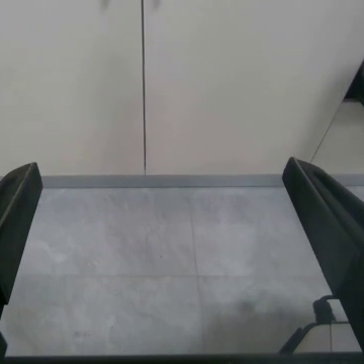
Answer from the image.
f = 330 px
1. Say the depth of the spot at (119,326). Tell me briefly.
The spot at (119,326) sits 74.0 cm from the camera.
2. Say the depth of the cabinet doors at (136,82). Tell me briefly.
The cabinet doors at (136,82) sits 65.5 cm from the camera.
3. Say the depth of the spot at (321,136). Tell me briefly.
The spot at (321,136) sits 81.2 cm from the camera.
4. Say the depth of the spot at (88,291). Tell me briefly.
The spot at (88,291) sits 78.2 cm from the camera.
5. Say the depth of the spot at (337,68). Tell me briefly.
The spot at (337,68) sits 67.6 cm from the camera.
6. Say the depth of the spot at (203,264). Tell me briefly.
The spot at (203,264) sits 85.9 cm from the camera.
